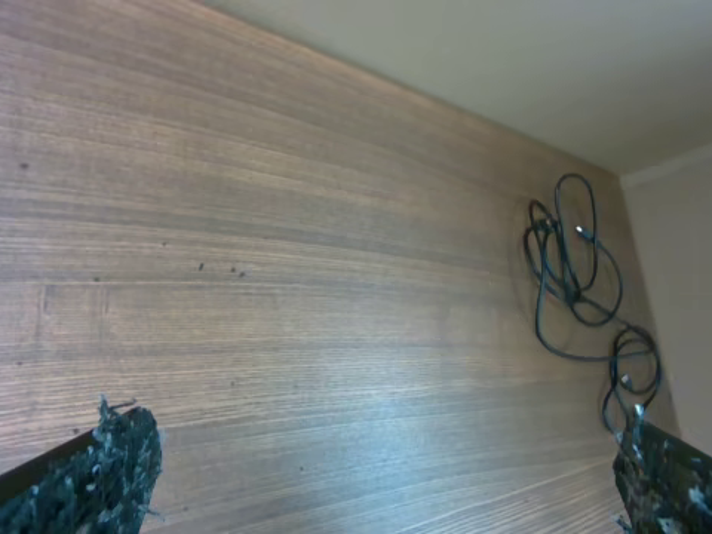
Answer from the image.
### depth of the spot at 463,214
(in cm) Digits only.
61.6

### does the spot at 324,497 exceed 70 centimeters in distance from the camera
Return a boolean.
False

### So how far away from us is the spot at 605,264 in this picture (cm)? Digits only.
81.0

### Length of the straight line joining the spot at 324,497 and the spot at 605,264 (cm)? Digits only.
64.6

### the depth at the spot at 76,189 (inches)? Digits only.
14.4

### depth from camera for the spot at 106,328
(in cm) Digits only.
35.2

